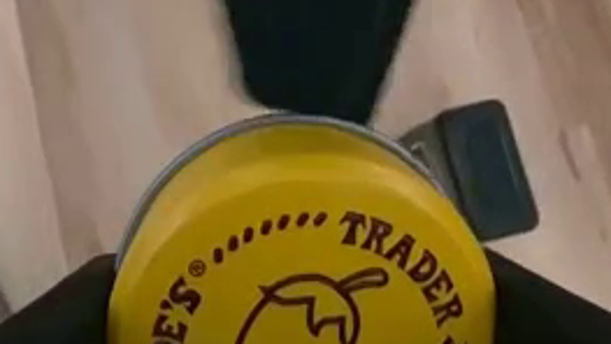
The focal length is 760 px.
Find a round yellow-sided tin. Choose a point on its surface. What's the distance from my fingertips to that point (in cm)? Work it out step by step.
Where the fingertips would meet: at (300, 290), depth ~ 11.0 cm
Round yellow-sided tin: at (300, 317), depth ~ 8.4 cm
Ahead = object depth - fingertip depth = 8.4 - 11.0 = -2.6 cm
Right of the fingertips ~ -0.2 cm
Down from the fingertips ~ -0.1 cm
Total distance = sqrt(ahead**2 + right**2 + down**2) = sqrt((-2.6)**2 + (-0.2)**2 + (-0.1)**2) = 2.6 cm
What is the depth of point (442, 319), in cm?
8.6
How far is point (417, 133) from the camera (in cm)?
35.2
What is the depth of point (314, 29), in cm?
7.0
